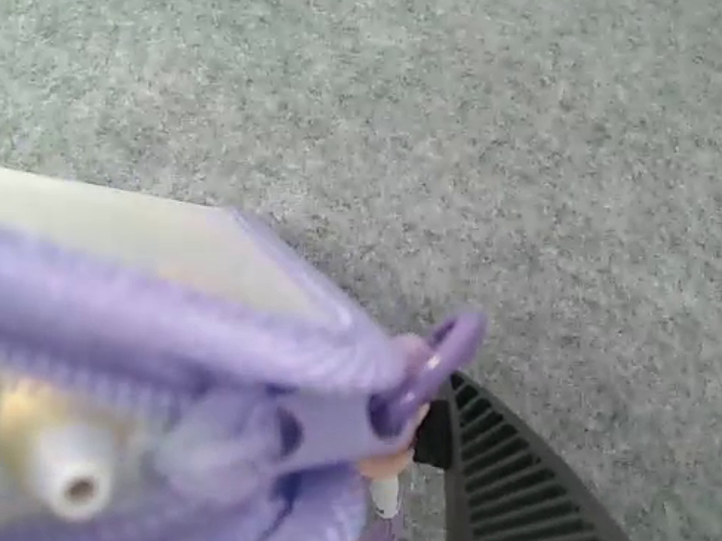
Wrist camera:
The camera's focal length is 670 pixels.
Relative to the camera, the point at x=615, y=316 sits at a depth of 233 mm.
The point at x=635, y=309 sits 234 mm from the camera.
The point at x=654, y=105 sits 272 mm from the camera.
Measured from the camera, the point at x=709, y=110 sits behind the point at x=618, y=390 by 50 mm.
